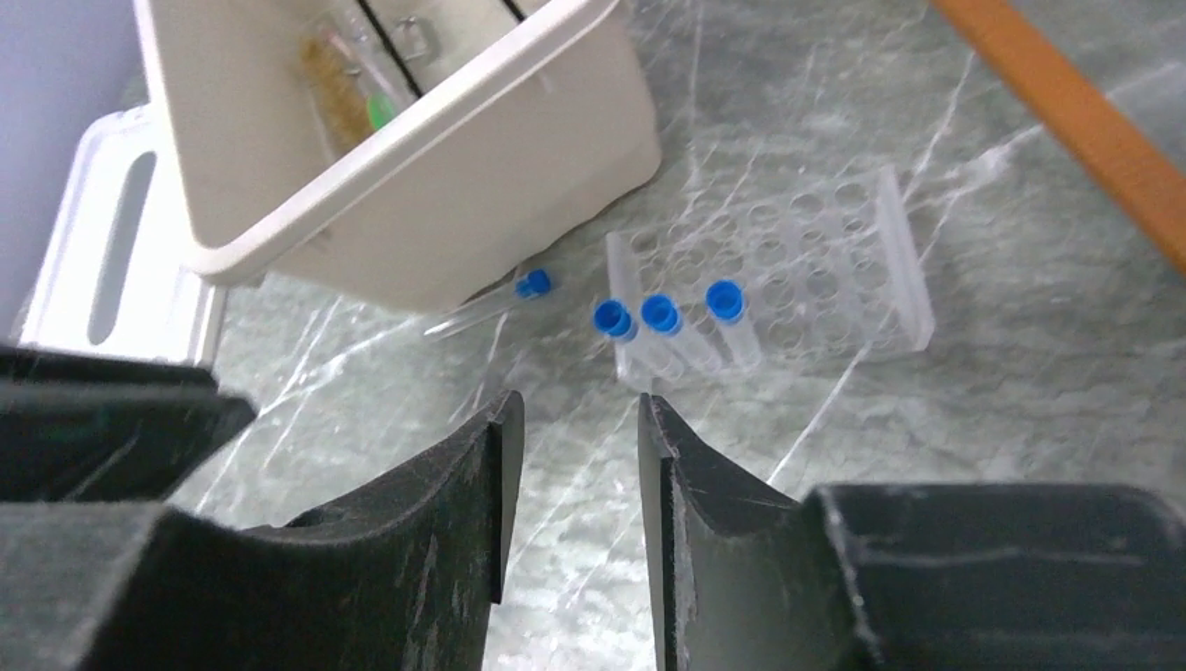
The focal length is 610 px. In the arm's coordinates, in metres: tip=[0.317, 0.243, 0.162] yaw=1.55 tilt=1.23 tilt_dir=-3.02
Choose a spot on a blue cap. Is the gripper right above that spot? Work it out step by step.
Blue cap: at (660, 313)
Spot straight below the gripper: (711, 471)
Offset right in the picture ~ 0.002 m
Offset up in the picture ~ 0.049 m
Picture right, in the arm's axes = (cos(yaw), sin(yaw)) = (cos(1.55), sin(1.55)) = (0.021, 1.000)
Picture up, in the arm's axes = (-sin(yaw), cos(yaw)) = (-1.000, 0.021)
Move = offset right * picture right + offset up * picture up = 0.002 * (0.021, 1.000) + 0.049 * (-1.000, 0.021) = (-0.049, 0.003) m
Target = tip + move = (0.317, 0.243) + (-0.049, 0.003) = (0.268, 0.246) m
Length of the move = sqrt((-0.049)**2 + 0.003**2) = 0.049 m
Lined up (within 0.02 m)? 0.049 >= 0.02, so no
